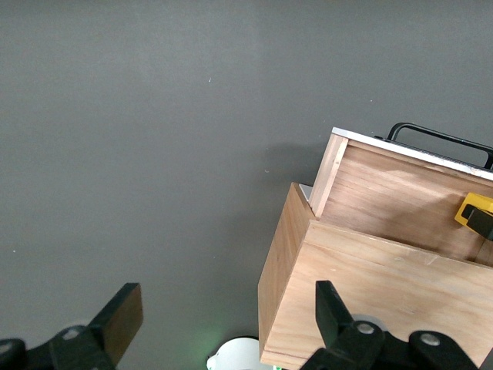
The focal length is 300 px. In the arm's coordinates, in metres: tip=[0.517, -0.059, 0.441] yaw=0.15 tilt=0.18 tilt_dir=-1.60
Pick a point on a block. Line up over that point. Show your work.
Block: at (473, 209)
Spot straight below the gripper: (250, 161)
Gap right in the image ≈ 0.335 m
Gap up in the image ≈ -0.047 m
Image right, in the arm's axes = (cos(yaw), sin(yaw)) = (cos(0.15), sin(0.15)) = (0.989, 0.149)
Image up, in the arm's axes = (-sin(yaw), cos(yaw)) = (-0.149, 0.989)
Move = gap right × image right + gap up × image up = 0.335 × (0.989, 0.149) + (-0.047) × (-0.149, 0.989) = (0.338, 0.003) m
Target = tip + move = (0.517, -0.059) + (0.338, 0.003) = (0.855, -0.056) m
Distance to move = √(0.338² + 0.003²) = 0.338 m
Lined up to begin with (within 0.02 m)? 0.338 ≥ 0.02, so no
